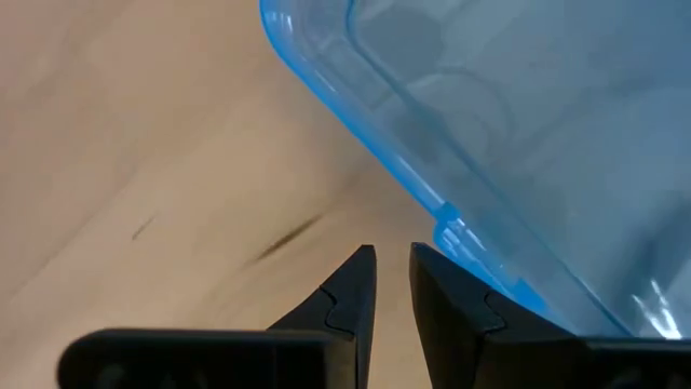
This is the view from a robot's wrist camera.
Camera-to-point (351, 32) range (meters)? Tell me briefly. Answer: That's 0.124 m.
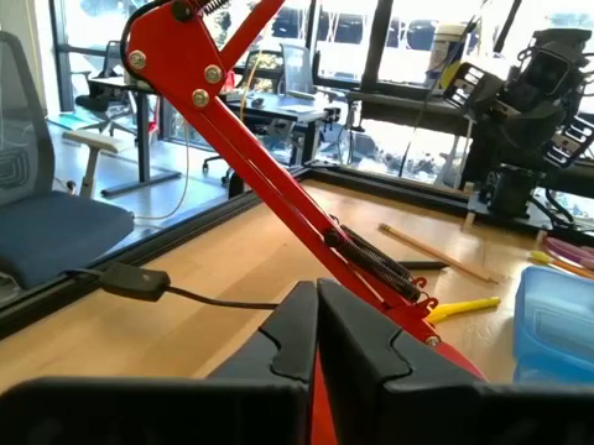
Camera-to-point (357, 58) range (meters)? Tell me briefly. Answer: That's 3.249 m.
